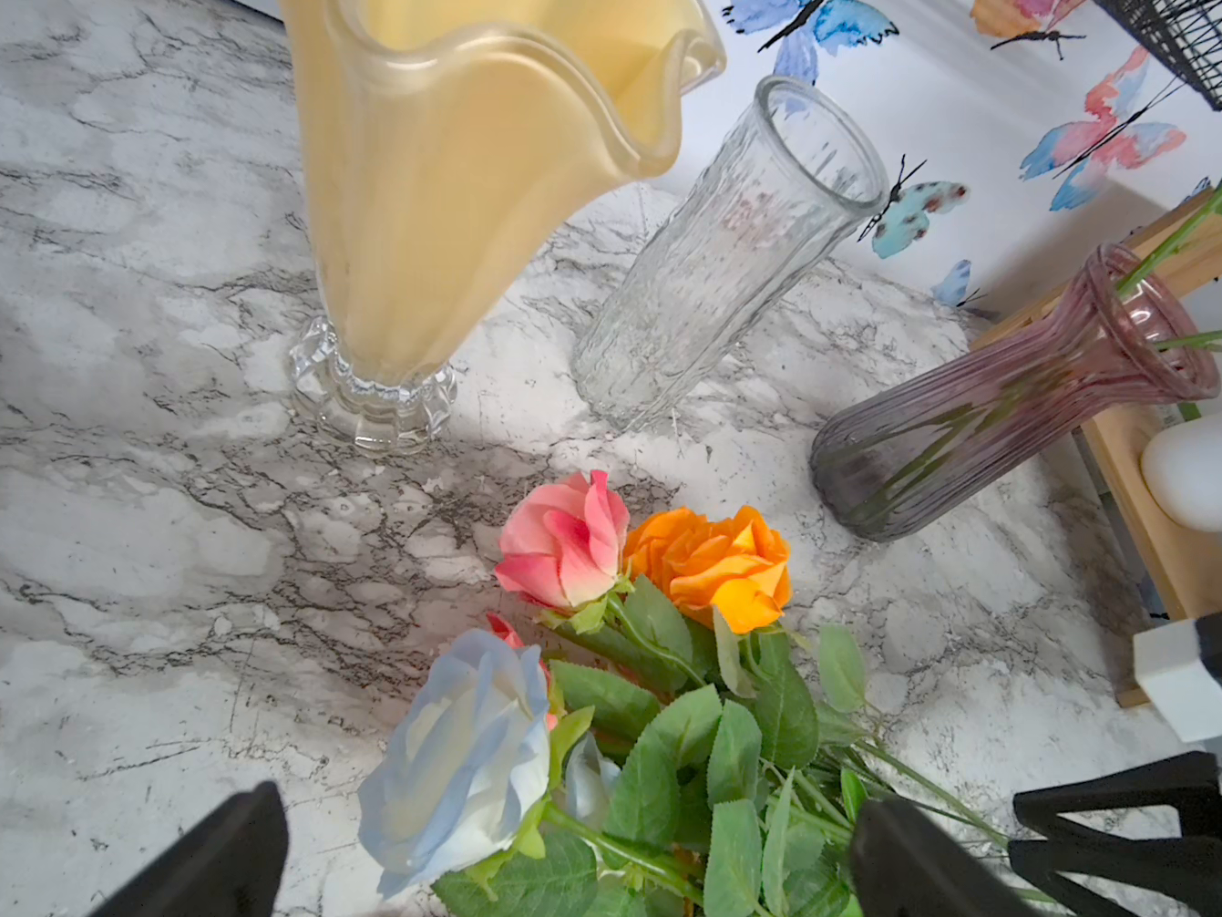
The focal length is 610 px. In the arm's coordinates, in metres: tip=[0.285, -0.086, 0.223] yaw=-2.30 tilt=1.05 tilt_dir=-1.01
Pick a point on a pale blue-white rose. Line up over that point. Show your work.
Pale blue-white rose: pixel (460, 752)
Where the gripper would land: (406, 836)
Error right in the picture: about 0.012 m
Error up in the picture: about 0.021 m
Picture right, in the arm's axes = (cos(yaw), sin(yaw)) = (cos(-2.30), sin(-2.30)) = (-0.666, -0.746)
Picture up, in the arm's axes = (-sin(yaw), cos(yaw)) = (0.746, -0.666)
Move = error right * picture right + error up * picture up = 0.012 * (-0.666, -0.746) + 0.021 * (0.746, -0.666) = (0.008, -0.023) m
New position = tip + move = (0.285, -0.086) + (0.008, -0.023) = (0.293, -0.109) m
Length of the move = sqrt(0.008^2 + (-0.023)^2) = 0.024 m
Lined up already (within 0.02 m)? 0.024 >= 0.02, so no
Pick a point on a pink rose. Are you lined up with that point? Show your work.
Pink rose: pixel (567, 540)
Where the gripper would land: (406, 836)
Error right in the picture: about 0.057 m
Error up in the picture: about 0.102 m
Picture right, in the arm's axes = (cos(yaw), sin(yaw)) = (cos(-2.30), sin(-2.30)) = (-0.666, -0.746)
Picture up, in the arm's axes = (-sin(yaw), cos(yaw)) = (0.746, -0.666)
Move = error right * picture right + error up * picture up = 0.057 * (-0.666, -0.746) + 0.102 * (0.746, -0.666) = (0.038, -0.110) m
New position = tip + move = (0.285, -0.086) + (0.038, -0.110) = (0.323, -0.196) m
Length of the move = sqrt(0.038^2 + (-0.110)^2) = 0.116 m
Lined up (within 0.02 m)? 0.116 >= 0.02, so no
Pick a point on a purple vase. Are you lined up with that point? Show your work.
Purple vase: pixel (1009, 395)
Where the gripper would land: (406, 836)
Error right in the picture: about 0.319 m
Error up in the picture: about 0.216 m
Picture right, in the arm's axes = (cos(yaw), sin(yaw)) = (cos(-2.30), sin(-2.30)) = (-0.666, -0.746)
Picture up, in the arm's axes = (-sin(yaw), cos(yaw)) = (0.746, -0.666)
Move = error right * picture right + error up * picture up = 0.319 * (-0.666, -0.746) + 0.216 * (0.746, -0.666) = (-0.051, -0.382) m
New position = tip + move = (0.285, -0.086) + (-0.051, -0.382) = (0.234, -0.468) m
Length of the move = sqrt((-0.051)^2 + (-0.382)^2) = 0.385 m
Lined up (within 0.02 m)? 0.385 >= 0.02, so no
